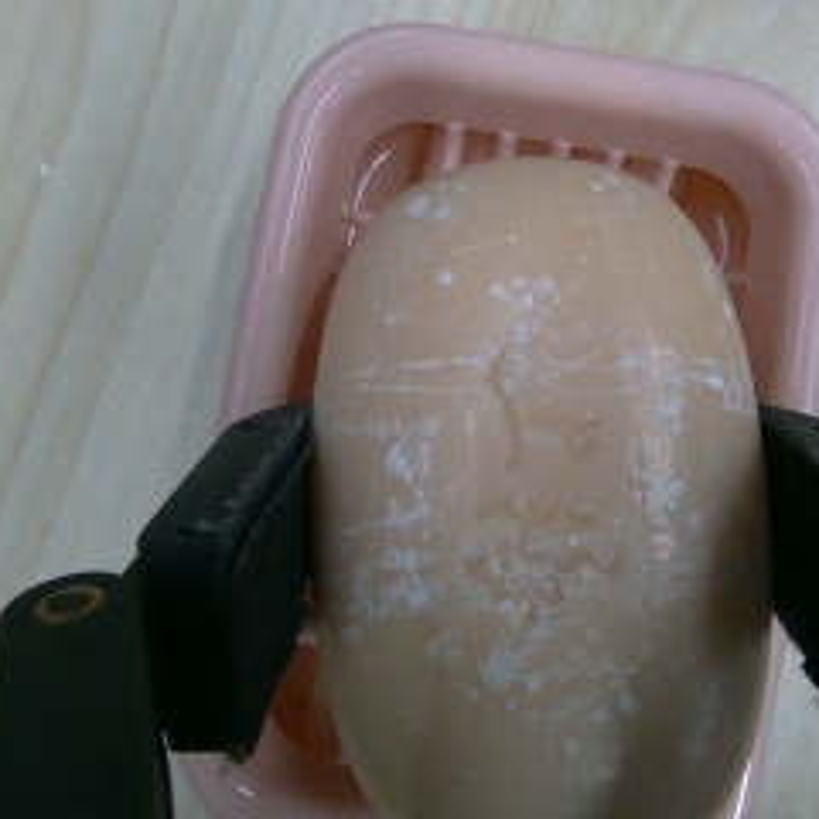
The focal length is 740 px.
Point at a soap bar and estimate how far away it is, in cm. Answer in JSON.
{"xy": [540, 568], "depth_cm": 7.5}
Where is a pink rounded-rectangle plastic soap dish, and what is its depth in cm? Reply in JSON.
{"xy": [424, 97], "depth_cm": 11.8}
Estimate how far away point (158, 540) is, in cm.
6.6
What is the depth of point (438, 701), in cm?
7.5
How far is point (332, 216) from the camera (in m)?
0.118
